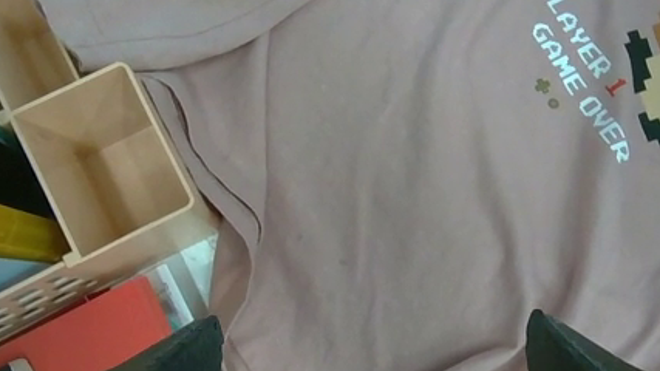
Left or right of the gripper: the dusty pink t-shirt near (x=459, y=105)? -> right
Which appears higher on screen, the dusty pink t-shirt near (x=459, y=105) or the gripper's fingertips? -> The dusty pink t-shirt near (x=459, y=105).
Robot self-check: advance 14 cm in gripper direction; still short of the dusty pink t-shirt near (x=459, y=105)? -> Yes.
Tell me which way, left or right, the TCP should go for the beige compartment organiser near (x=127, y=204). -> left
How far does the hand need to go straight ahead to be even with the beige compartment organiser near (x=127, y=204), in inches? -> 7.4
